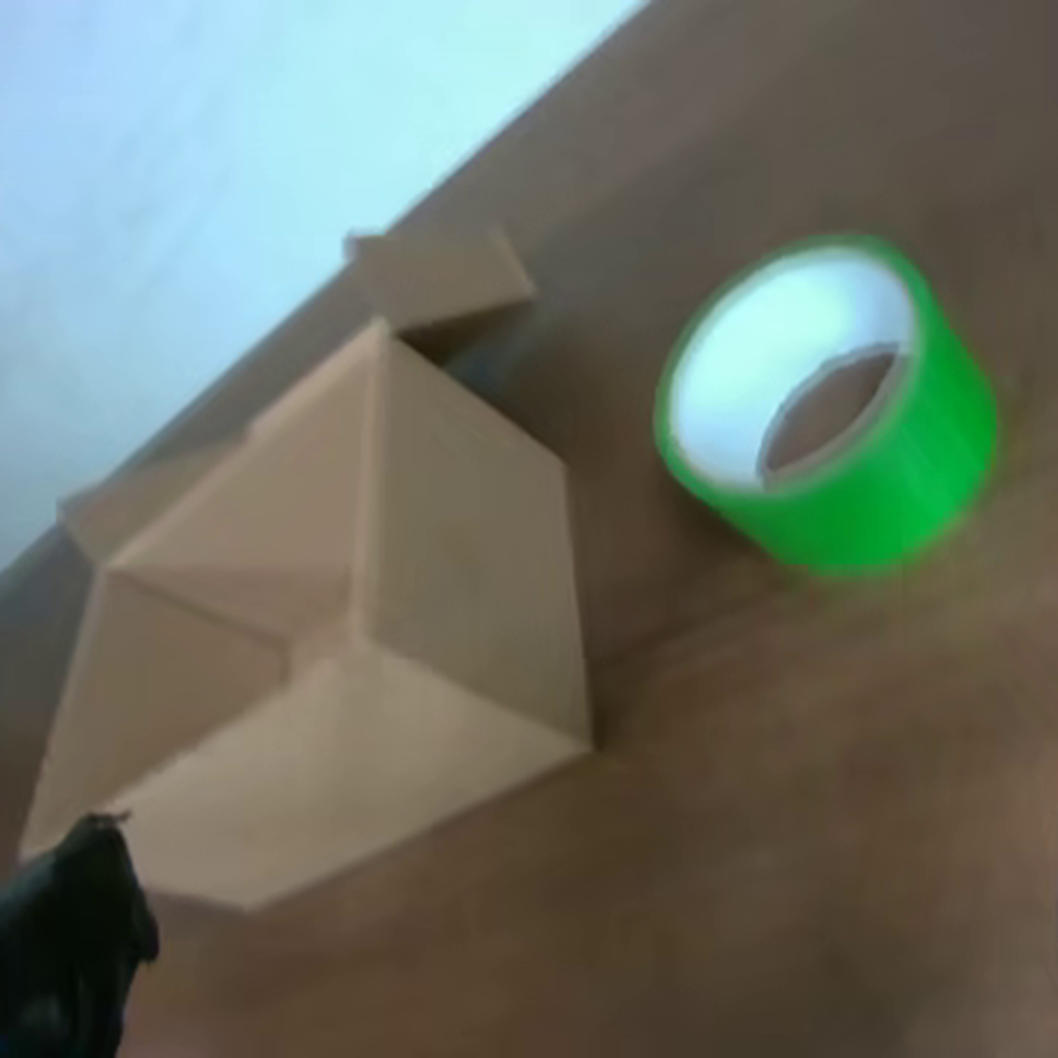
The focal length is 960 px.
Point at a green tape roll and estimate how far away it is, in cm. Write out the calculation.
Location: (827, 307)
Edge pixels: (726, 290), (933, 538)
Size in pixels = √((933 - 726)² + (538 - 290)²) = 323 px
Physical size ≈ 10.2 cm
Distance from the camera = focal length · physical size / size in pixels = 960 · 10.2 / 323 = 30.3 cm
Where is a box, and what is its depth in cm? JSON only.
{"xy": [330, 680], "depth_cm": 27.7}
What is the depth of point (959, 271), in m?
0.307
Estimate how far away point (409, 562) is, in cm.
29.7
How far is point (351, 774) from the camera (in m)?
0.322
